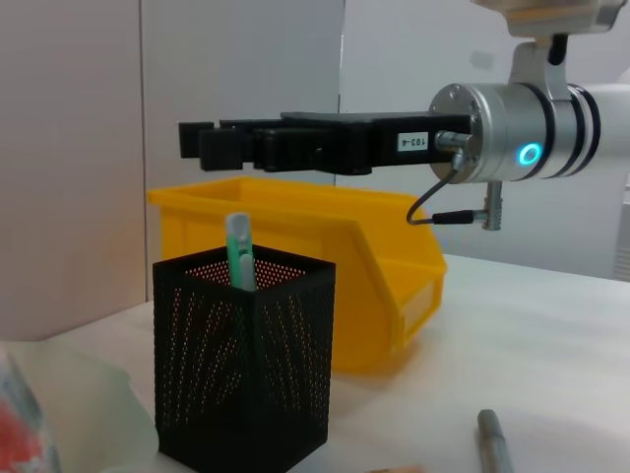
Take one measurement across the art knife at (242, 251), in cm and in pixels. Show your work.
Real size ≈ 1.4 cm
Edge pixels: (227, 253), (252, 251)
Size in the image = sqrt((252 - 227)^2 + (253 - 251)^2) = 25 px
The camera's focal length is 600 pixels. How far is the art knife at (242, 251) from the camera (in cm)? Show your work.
Distance = focal length * real size / size in the image = 600 * 1.4 / 25 = 33.6 cm
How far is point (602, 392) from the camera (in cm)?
44.3
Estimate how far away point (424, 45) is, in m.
0.856
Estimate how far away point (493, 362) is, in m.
0.486
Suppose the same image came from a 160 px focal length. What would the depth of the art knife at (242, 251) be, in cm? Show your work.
Distance = focal length * real size / size in the image = 160 * 1.4 / 25 = 9.0 cm
